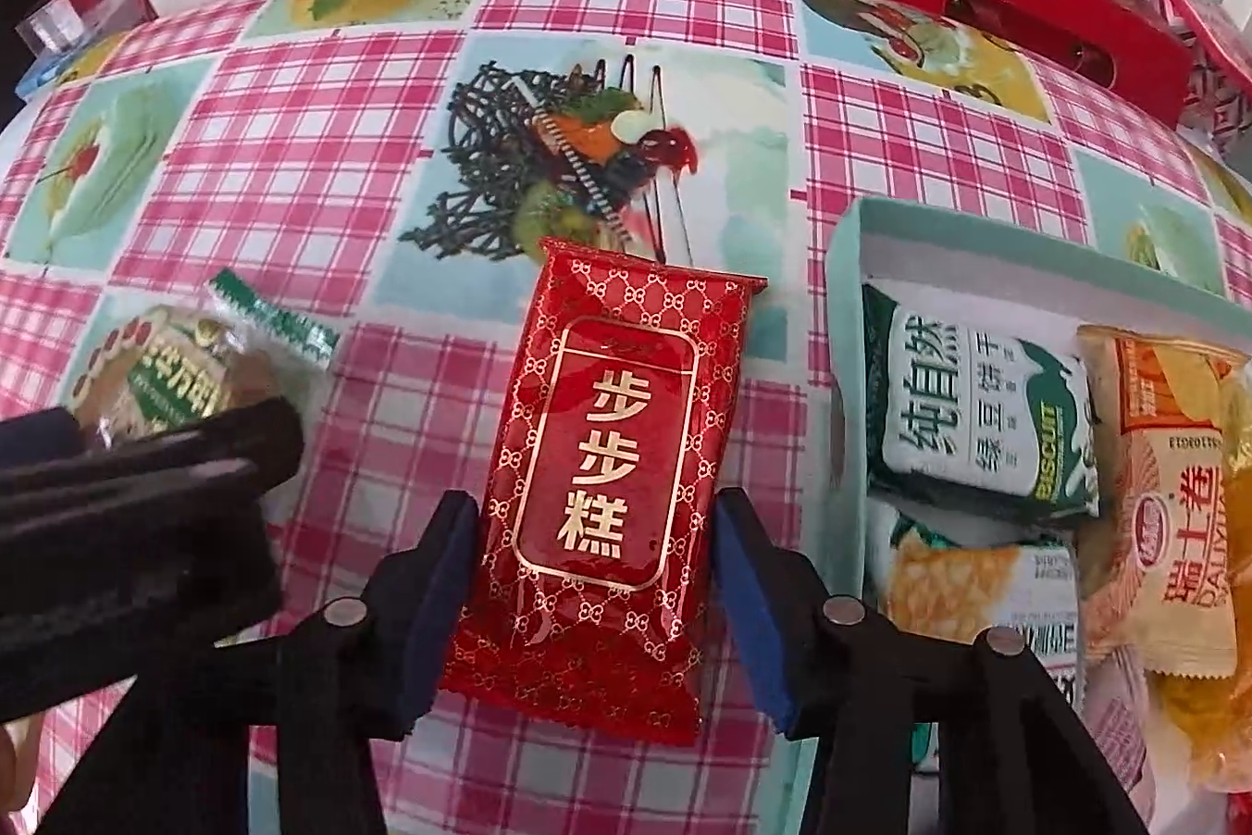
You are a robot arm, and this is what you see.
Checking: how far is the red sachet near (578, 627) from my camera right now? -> ~4.1 in
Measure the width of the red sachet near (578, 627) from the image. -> ~1.8 in
